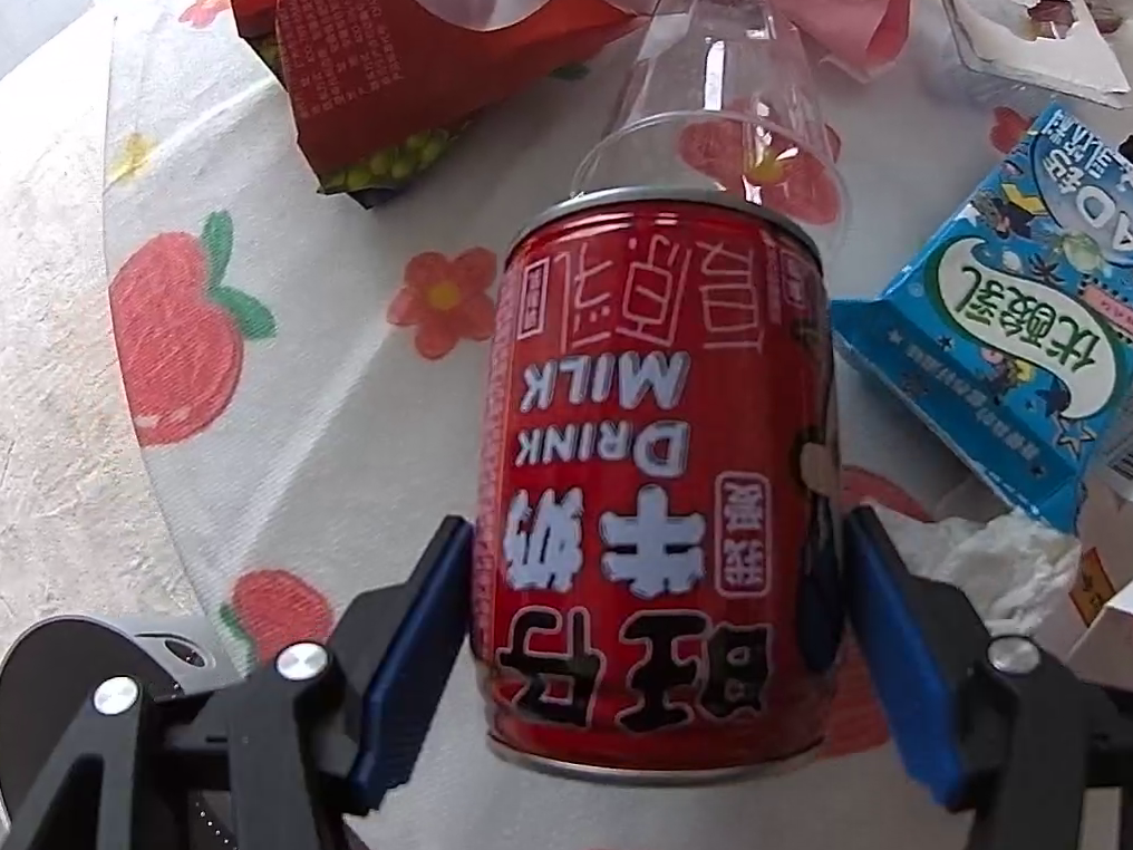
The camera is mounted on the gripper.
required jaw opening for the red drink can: 5.5 centimeters.
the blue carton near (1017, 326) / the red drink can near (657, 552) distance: 11.4 centimeters.
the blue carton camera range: 15.2 centimeters.
